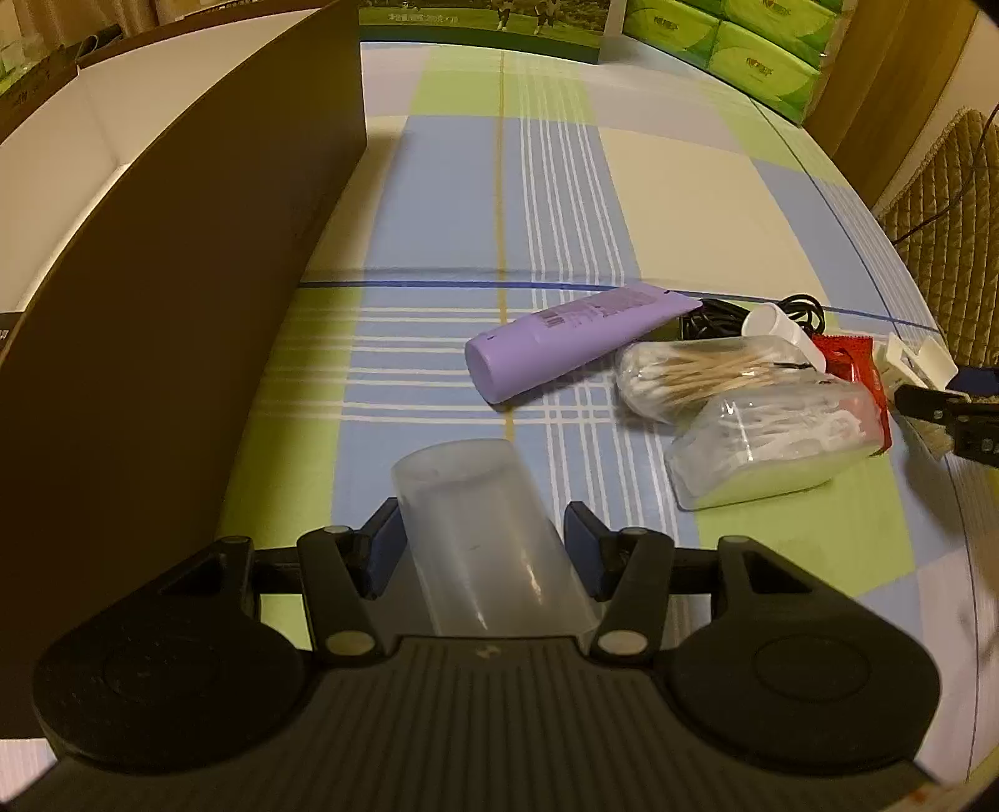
> If the robot collected items in top-down order as shown in the photo, which of the purple tube or the translucent plastic cup would be collected later? Format: JSON
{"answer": "the translucent plastic cup"}
> At a constant speed, which of the translucent plastic cup or the purple tube would the camera reach later if heading straight for it? Format: JSON
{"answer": "the purple tube"}
> If the translucent plastic cup were put where the purple tube is and the purple tube where the translucent plastic cup is, would the purple tube be moving away from the camera? Format: JSON
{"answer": "no"}
